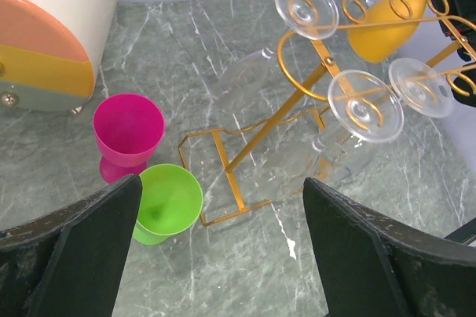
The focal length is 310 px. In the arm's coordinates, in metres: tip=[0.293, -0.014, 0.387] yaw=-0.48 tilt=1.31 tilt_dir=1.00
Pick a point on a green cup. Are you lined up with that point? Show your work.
Green cup: pixel (173, 196)
Going straight down, the gripper lands at: (162, 238)
Error right in the picture ≈ 0.018 m
Error up in the picture ≈ 0.065 m
Picture right, in the arm's axes = (cos(yaw), sin(yaw)) = (cos(-0.48), sin(-0.48)) = (0.887, -0.462)
Picture up, in the arm's axes = (-sin(yaw), cos(yaw)) = (0.462, 0.887)
Move = error right × picture right + error up × picture up = 0.018 × (0.887, -0.462) + 0.065 × (0.462, 0.887) = (0.046, 0.049) m
Goal = tip + move = (0.293, -0.014) + (0.046, 0.049) = (0.339, 0.035) m
Distance to move = √(0.046² + 0.049²) = 0.067 m
Lined up (within 0.02 m)? 0.067 ≥ 0.02, so no
